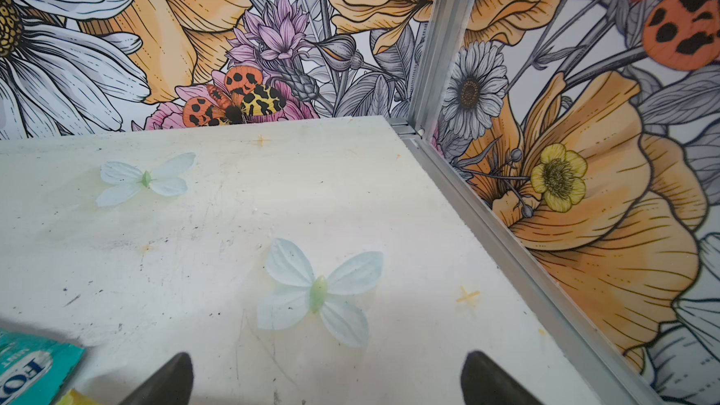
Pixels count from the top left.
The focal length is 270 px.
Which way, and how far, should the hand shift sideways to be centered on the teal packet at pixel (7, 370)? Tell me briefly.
Approximately 0.185 m to the left.
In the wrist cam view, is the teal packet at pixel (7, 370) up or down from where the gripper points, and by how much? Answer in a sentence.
Move 0.060 m down.
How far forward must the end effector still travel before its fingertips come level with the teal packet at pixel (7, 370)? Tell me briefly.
Still 0.037 m.
